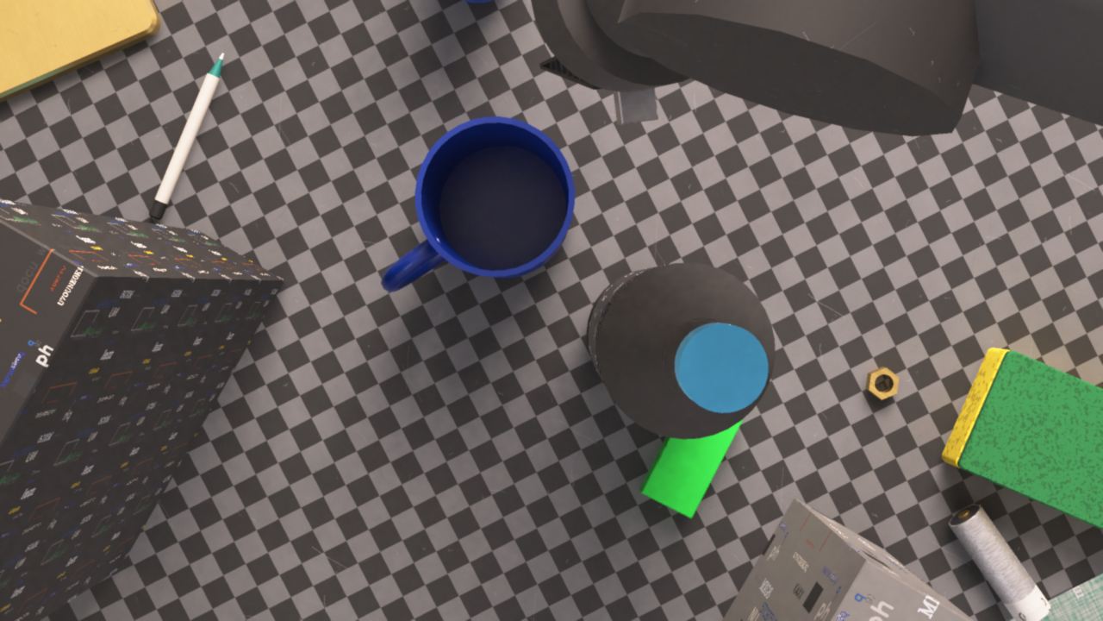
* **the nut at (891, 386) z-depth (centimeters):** 71.8
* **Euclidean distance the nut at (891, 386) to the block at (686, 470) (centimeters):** 12.8
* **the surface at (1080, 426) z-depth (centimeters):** 68.9
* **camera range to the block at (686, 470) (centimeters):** 70.6
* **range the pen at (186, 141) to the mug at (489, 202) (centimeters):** 17.6
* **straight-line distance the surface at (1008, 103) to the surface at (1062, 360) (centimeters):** 15.1
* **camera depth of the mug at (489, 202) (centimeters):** 71.7
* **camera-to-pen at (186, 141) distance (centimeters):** 71.3
